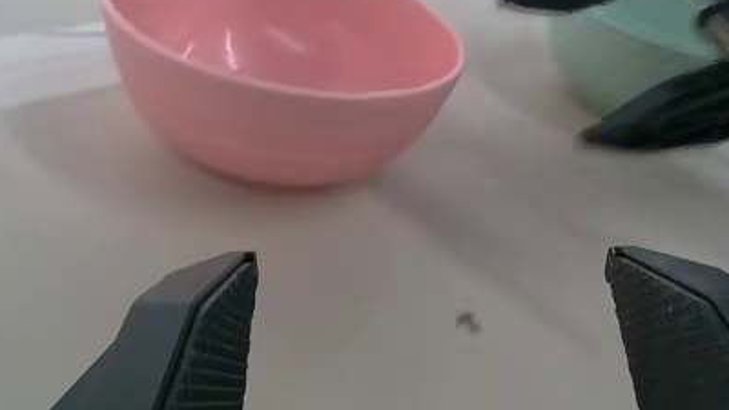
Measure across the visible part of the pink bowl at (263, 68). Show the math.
Actual span ~ 12.3 cm
Edge pixels: (110, 46), (450, 95)
Span in pixels = sqrt((450 - 110)**2 + (95 - 46)**2) = 344 px
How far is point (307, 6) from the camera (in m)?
0.341
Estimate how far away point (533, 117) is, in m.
0.401
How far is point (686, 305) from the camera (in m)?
0.081
